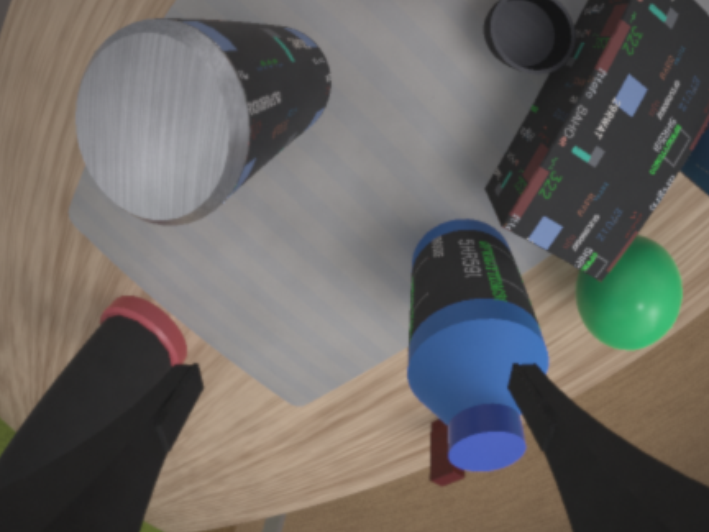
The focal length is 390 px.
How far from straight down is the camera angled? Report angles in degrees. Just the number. 33
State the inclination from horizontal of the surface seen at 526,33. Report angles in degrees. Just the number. 0
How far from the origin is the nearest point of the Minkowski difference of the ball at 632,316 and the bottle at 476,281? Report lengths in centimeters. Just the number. 3.6
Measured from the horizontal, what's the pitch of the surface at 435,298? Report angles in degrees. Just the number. 90
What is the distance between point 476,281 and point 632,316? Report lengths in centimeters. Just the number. 9.4
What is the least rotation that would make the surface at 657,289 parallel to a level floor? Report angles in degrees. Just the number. 37
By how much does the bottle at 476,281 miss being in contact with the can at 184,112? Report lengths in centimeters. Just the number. 9.4
